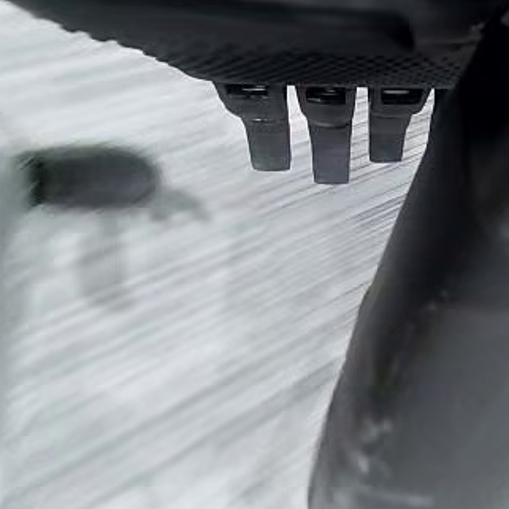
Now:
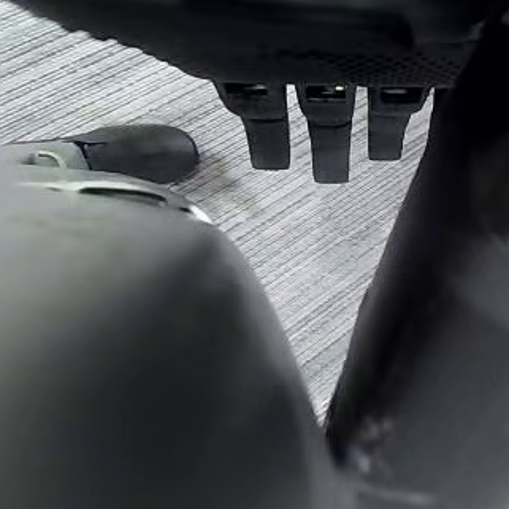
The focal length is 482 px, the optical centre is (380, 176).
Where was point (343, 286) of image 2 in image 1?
[279, 346]
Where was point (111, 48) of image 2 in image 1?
[94, 72]
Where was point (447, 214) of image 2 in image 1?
on the gripper
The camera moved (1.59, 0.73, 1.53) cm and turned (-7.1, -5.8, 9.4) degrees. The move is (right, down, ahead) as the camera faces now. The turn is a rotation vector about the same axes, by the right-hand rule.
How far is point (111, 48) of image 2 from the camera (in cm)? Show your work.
Match in image 1: (94, 72)
Lens distortion: small
With the camera's turn undone = (94, 72) rotated by (7.1, 5.8, -9.4) degrees = (132, 59)
Parallax in x = 132 - 111 = 21 px
Pixels from centre = 132 - 380 = -248 px
Depth = (focal length * move right - pixels from centre * move ahead) / parallax = (482 * 1.59 - (-248) * 1.53) / 21 = (766.38 - (-379.44)) / 21 = 1145.82 / 21 = 54.6 cm
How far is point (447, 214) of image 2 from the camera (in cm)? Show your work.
Match in image 1: it moves with the camera, so can't triangulate
Depth ≈ 6.6 cm
